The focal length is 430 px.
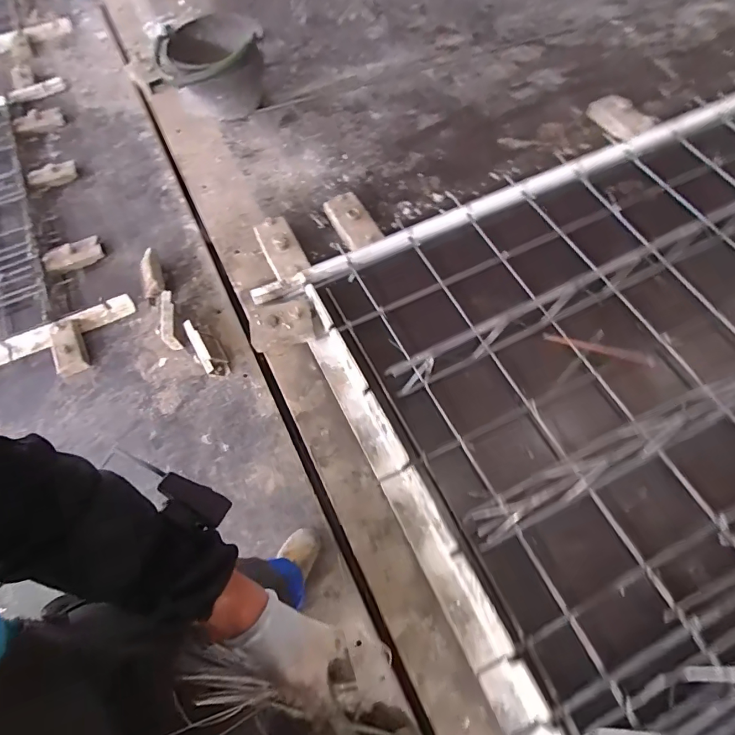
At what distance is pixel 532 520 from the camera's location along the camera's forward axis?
2.998 ft

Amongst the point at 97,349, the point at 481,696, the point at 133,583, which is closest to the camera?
the point at 133,583

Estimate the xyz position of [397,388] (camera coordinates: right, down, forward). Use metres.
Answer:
(0.070, 0.049, 1.032)

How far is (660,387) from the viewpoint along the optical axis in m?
1.04

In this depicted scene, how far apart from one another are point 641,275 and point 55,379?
195.9 cm

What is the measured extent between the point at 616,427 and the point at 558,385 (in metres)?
0.15

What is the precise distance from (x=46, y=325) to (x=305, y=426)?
4.009ft

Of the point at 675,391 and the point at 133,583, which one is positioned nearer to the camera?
the point at 133,583

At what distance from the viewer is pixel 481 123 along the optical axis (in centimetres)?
145.6

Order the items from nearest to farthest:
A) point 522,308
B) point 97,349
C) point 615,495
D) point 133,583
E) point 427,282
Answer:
point 133,583
point 615,495
point 522,308
point 427,282
point 97,349

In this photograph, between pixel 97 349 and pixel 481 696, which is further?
pixel 97 349

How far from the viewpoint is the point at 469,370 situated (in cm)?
107.4

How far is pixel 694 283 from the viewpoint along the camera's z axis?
3.910 ft

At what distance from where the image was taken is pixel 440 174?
150.4 cm

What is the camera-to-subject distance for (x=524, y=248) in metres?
1.22

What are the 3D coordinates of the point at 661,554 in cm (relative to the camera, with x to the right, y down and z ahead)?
(58.0, 37.0, 89.4)

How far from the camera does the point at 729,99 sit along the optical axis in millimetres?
1487

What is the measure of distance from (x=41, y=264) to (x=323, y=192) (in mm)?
1267

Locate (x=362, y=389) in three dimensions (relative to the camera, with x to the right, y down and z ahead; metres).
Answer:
(-0.014, 0.051, 1.008)

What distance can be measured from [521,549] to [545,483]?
0.468ft

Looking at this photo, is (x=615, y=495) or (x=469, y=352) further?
(x=469, y=352)

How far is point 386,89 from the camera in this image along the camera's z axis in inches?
62.37

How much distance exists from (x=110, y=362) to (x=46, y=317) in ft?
1.11
